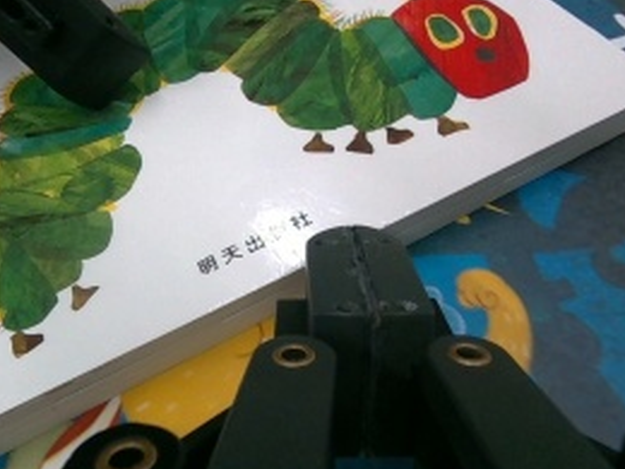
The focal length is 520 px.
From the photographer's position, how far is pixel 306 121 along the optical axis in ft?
0.380

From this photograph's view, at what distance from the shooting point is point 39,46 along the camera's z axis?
134 mm

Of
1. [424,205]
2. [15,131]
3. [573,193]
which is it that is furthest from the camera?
[15,131]

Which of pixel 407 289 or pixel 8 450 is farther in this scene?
pixel 8 450

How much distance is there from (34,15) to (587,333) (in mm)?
147

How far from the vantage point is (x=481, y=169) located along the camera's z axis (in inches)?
3.82

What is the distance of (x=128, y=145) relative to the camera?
0.408 feet

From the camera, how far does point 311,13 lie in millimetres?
150

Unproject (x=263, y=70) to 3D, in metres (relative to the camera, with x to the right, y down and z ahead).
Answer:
(-0.013, -0.042, 0.135)

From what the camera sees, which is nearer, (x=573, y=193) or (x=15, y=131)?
(x=573, y=193)

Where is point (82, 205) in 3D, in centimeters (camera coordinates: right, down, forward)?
(-4.9, -0.6, 11.2)

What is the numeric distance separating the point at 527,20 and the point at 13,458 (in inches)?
5.98

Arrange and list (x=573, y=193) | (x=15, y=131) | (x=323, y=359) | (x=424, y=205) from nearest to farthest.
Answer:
(x=323, y=359) < (x=424, y=205) < (x=573, y=193) < (x=15, y=131)

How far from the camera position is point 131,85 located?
5.70 inches

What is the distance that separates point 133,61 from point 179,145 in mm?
33

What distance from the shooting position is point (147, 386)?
10.7cm

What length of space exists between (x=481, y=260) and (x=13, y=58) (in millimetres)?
157

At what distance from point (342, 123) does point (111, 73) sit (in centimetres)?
6.3

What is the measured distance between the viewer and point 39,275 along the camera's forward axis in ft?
0.329

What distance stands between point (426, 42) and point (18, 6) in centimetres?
10.3

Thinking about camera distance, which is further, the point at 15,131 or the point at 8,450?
the point at 15,131

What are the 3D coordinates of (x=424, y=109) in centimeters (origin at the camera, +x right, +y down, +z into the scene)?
(2.3, -2.6, 11.0)

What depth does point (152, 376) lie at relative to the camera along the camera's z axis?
0.105 meters
